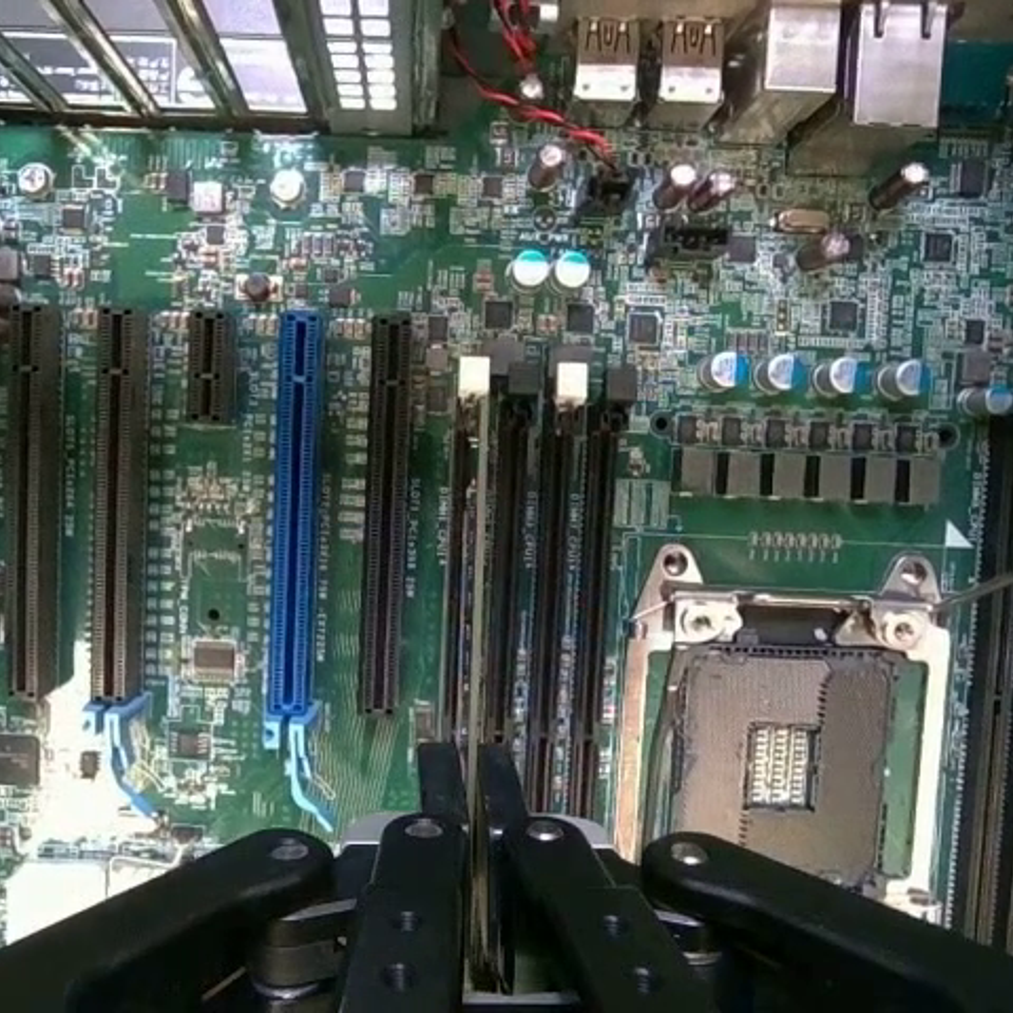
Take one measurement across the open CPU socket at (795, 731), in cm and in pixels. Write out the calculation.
Actual span ≈ 7.7 cm
Edges: (621, 724), (943, 738)
Span in the image = √((943 − 621)² + (738 − 724)²) = 322 px
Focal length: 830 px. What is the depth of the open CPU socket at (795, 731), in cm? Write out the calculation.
Depth = focal length × actual span / span in the image = 830 × 7.7 / 322 = 19.8 cm
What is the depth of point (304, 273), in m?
0.192
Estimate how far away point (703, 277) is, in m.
0.190
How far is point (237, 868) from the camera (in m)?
0.095
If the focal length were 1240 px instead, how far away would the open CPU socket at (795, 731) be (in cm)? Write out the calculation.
Depth = focal length × actual span / span in the image = 1240 × 7.7 / 322 = 29.7 cm
